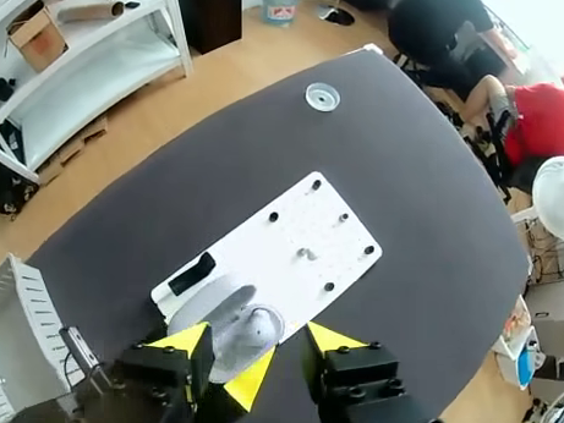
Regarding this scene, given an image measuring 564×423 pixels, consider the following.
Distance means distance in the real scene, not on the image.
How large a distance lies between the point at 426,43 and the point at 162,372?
1739 mm

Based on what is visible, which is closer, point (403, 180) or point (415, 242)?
point (415, 242)

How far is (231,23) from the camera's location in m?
1.311

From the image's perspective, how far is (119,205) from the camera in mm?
338

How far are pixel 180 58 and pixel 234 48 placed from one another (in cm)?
42.2

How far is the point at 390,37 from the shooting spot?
1.264 m

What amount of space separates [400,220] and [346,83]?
0.286 meters

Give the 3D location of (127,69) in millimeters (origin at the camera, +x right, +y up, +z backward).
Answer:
(-868, 859, -1143)

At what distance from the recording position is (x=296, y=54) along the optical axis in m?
1.494

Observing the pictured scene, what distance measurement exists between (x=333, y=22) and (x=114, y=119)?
1800 mm

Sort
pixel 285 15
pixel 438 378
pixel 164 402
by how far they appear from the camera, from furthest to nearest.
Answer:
pixel 285 15, pixel 438 378, pixel 164 402

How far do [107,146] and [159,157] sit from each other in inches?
44.43

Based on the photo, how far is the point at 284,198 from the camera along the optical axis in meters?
0.364

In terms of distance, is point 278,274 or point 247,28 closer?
point 278,274

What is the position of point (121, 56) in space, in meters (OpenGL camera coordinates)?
(-0.965, 1.002, -1.171)

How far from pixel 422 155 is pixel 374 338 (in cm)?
33.6

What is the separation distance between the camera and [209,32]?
1.280 metres

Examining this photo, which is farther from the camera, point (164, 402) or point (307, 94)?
point (307, 94)

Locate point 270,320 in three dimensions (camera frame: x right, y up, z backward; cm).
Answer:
(-0.5, -5.1, -11.3)

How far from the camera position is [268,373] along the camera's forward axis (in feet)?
0.968

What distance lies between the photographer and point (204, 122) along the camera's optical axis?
395 millimetres

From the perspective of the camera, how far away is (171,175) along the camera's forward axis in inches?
14.23

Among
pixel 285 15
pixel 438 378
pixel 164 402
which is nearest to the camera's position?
pixel 164 402
